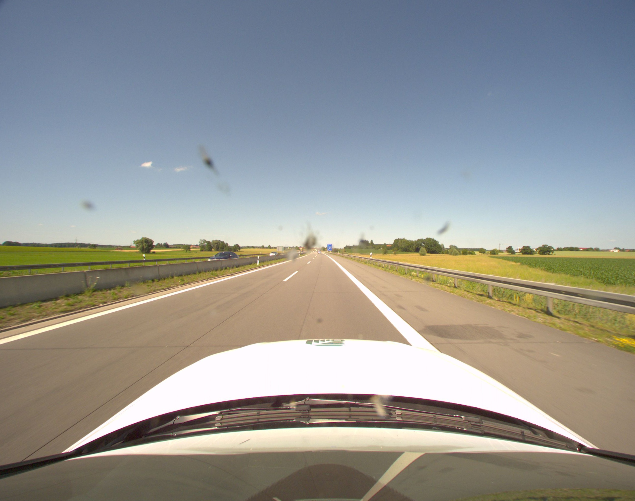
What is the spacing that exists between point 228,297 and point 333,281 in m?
5.25

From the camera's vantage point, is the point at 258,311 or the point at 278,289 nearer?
the point at 258,311

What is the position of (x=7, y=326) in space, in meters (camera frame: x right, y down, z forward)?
(-6.70, 1.64, 5.06)

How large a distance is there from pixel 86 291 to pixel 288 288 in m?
6.70

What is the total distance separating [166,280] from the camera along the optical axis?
11308 mm

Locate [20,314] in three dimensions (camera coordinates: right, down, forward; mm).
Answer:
(-7124, 1533, 5625)

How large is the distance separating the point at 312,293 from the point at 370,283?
3.53 meters

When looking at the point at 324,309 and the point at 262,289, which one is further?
the point at 262,289

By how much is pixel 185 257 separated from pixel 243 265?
52.0 feet

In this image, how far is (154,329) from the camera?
4.81 metres

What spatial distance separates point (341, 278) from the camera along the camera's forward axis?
13.5 m

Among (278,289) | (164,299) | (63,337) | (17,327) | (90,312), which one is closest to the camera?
(63,337)

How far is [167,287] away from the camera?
410 inches

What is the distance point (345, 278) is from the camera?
43.3ft

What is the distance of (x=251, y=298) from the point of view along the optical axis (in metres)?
7.83

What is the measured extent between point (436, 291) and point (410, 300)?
1.95m

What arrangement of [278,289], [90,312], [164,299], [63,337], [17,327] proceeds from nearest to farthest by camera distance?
[63,337], [17,327], [90,312], [164,299], [278,289]

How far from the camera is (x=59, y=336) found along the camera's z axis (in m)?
4.44

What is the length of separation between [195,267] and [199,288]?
17.9 feet

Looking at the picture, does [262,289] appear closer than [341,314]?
No

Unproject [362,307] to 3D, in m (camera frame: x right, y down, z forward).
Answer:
(1.06, 1.52, 6.23)

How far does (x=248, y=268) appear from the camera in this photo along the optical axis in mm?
21469

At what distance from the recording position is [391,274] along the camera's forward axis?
15.0 metres
